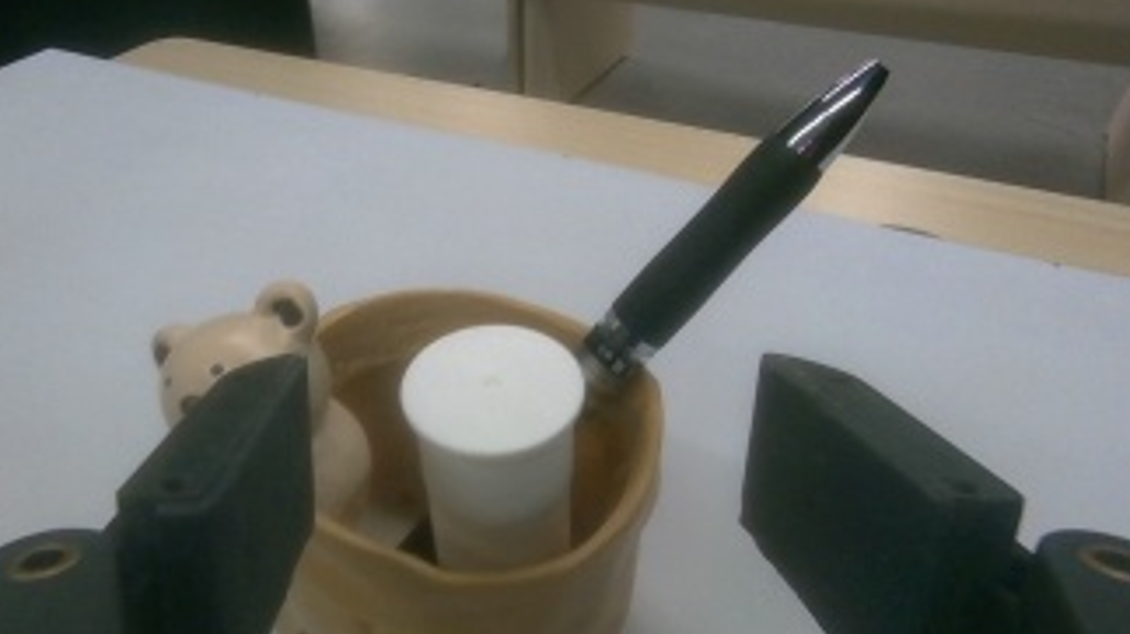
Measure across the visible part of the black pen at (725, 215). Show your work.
Real size ≈ 1.0 cm
Edge pixels: (709, 199), (754, 243)
Apparent size = sqrt((754 - 709)^2 + (243 - 199)^2) = 63 px
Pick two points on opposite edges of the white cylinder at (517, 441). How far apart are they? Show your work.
Real size ≈ 2.3 cm
Edge pixels: (422, 464), (575, 427)
Apparent size = sqrt((575 - 422)^2 + (464 - 427)^2) = 157 px
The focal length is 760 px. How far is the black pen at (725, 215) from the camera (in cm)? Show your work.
Depth = focal length * real size / apparent size = 760 * 1.0 / 63 = 12.1 cm
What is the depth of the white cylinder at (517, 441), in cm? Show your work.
Depth = focal length * real size / apparent size = 760 * 2.3 / 157 = 11.1 cm
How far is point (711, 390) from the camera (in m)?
0.247
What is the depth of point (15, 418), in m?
0.255
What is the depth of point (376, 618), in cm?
12.8
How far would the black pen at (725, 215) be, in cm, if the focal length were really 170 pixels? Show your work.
Depth = focal length * real size / apparent size = 170 * 1.0 / 63 = 2.7 cm
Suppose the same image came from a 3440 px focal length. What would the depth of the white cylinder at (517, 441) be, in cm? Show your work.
Depth = focal length * real size / apparent size = 3440 * 2.3 / 157 = 50.4 cm
